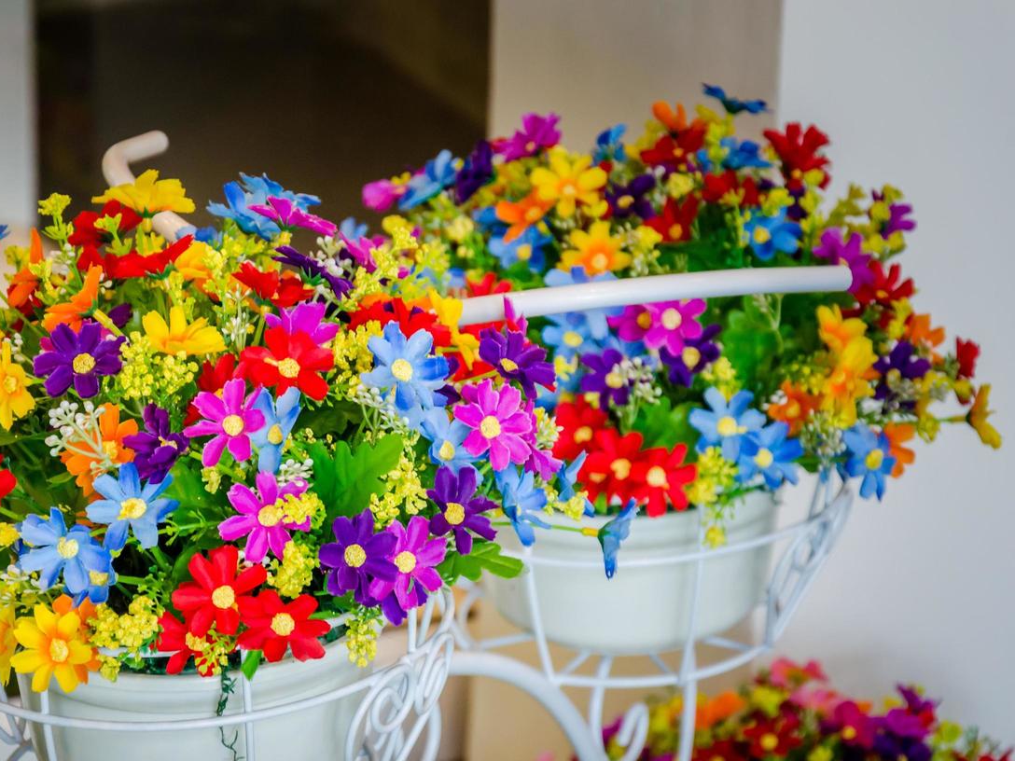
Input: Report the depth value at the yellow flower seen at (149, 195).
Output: 104.9 cm, roughly.
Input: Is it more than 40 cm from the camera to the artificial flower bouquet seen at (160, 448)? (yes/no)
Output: Yes
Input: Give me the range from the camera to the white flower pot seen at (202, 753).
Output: It's about 101.7 cm away.
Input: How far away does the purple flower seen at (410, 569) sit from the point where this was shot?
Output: It's about 96.1 cm away.
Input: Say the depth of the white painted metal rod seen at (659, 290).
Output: Somewhere near 108.9 cm.
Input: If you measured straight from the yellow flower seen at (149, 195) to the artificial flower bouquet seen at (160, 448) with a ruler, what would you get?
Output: Best guess: 16.8 cm.
